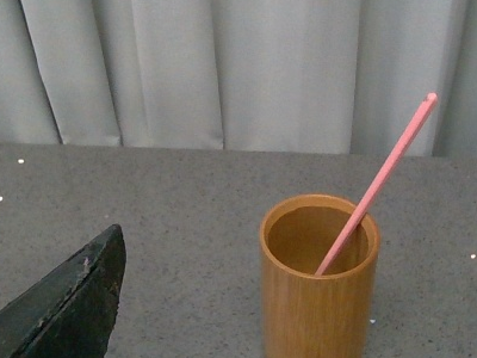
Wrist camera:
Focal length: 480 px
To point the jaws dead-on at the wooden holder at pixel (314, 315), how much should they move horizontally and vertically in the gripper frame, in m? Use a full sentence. The sideways and vertical offset from the gripper's axis to the wooden holder at pixel (314, 315) is 0.019 metres to the right and 0.181 metres down.
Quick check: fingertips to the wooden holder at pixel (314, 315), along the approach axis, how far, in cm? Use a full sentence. Ignoring sideways offset, the wooden holder at pixel (314, 315) is ahead of the fingertips along the approach axis by 12.5 centimetres.
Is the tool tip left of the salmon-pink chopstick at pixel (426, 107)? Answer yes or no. yes
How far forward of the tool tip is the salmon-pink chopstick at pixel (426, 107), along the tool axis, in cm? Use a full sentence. For the fingertips to be even with the salmon-pink chopstick at pixel (426, 107), the arm must advance 19.1 centimetres.
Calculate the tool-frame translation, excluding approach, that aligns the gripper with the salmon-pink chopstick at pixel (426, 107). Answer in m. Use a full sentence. The in-plane displacement from the gripper axis to the salmon-pink chopstick at pixel (426, 107) amounts to 0.090 metres to the right and 0.068 metres down.
